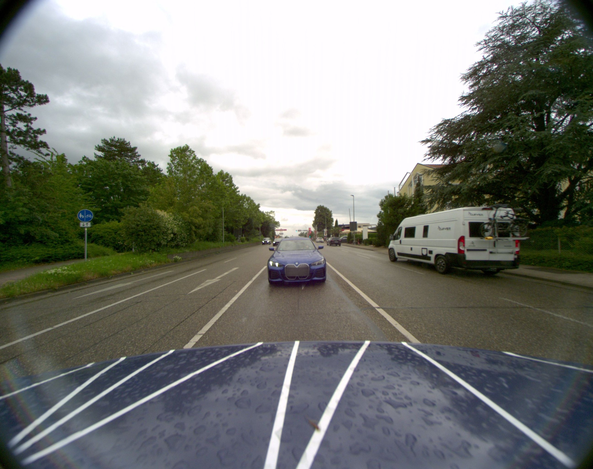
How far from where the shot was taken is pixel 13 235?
13.2m

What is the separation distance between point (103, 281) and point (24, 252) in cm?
1031

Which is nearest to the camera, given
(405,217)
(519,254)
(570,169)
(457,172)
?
(519,254)

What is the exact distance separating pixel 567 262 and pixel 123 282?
18615mm

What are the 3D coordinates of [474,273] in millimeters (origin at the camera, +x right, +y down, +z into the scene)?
(5470, 1138, 6449)

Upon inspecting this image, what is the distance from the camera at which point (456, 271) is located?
7219 millimetres

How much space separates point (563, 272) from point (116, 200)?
5032 cm

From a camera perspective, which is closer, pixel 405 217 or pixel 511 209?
pixel 511 209

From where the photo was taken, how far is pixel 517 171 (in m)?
11.5

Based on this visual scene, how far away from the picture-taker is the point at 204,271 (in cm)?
1073

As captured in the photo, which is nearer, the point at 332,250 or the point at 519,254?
the point at 519,254

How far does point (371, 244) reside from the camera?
31.0 meters

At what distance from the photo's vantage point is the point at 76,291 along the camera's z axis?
7.39 metres

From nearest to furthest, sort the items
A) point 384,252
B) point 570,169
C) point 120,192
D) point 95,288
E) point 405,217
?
1. point 95,288
2. point 570,169
3. point 384,252
4. point 405,217
5. point 120,192

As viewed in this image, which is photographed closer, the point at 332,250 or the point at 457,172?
the point at 457,172

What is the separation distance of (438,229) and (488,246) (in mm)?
2115

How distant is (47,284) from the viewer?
23.2 feet

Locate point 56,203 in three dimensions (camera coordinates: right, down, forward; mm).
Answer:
(-21601, -2994, 18660)

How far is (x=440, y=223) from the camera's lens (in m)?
8.08

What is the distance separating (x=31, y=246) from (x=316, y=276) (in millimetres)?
19971

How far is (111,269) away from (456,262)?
14.4 m

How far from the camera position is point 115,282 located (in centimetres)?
898

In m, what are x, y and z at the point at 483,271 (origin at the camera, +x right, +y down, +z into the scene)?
(5.58, 1.05, 6.24)
